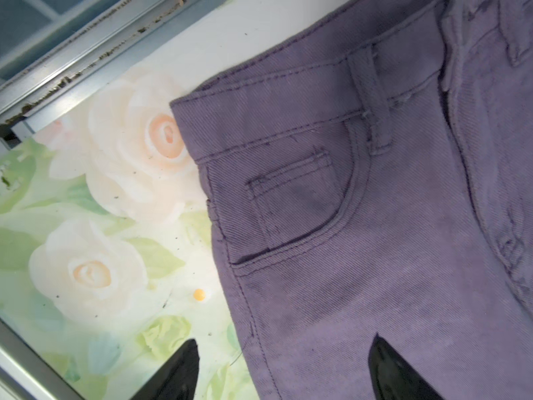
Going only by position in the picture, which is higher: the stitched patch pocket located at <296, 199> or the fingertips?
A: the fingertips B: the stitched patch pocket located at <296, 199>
B

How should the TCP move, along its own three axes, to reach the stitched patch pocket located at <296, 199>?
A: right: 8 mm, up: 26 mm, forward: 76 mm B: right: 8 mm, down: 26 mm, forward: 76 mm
A

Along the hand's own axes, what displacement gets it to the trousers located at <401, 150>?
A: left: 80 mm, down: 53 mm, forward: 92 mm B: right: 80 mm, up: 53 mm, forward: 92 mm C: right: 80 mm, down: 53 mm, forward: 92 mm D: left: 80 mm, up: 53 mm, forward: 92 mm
B

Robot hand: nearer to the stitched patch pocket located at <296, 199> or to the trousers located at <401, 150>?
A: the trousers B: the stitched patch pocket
B

